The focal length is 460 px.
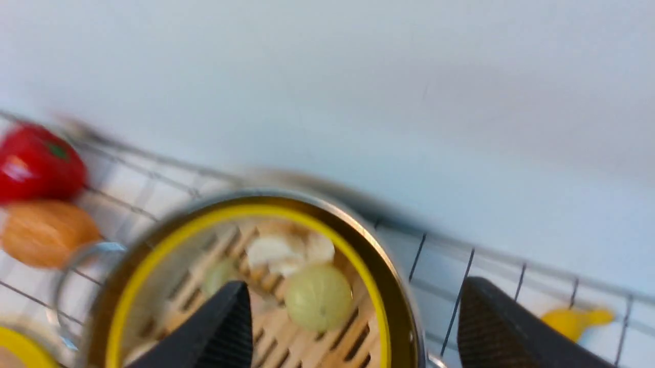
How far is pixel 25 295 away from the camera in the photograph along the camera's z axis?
0.469m

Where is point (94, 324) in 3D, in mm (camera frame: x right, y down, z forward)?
(-197, 107, 378)

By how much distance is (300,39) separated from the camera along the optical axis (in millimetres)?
235

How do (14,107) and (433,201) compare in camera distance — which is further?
(14,107)

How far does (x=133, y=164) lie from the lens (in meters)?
0.505

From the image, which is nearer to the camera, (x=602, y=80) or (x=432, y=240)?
(x=602, y=80)

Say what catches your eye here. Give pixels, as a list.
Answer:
- steamer (287,327)

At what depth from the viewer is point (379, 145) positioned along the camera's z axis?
322mm

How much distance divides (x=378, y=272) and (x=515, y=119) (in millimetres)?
164

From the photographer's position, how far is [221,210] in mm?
389

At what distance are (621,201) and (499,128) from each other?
103 millimetres

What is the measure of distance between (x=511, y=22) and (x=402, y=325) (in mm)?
237

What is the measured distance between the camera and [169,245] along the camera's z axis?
0.382 m

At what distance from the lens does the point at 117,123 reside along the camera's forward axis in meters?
0.447

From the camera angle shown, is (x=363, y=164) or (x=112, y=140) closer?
(x=363, y=164)

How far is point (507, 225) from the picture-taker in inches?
15.08

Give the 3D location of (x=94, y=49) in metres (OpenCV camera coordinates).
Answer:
(-0.165, -0.097, 0.317)

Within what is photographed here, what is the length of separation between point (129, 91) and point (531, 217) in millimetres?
328
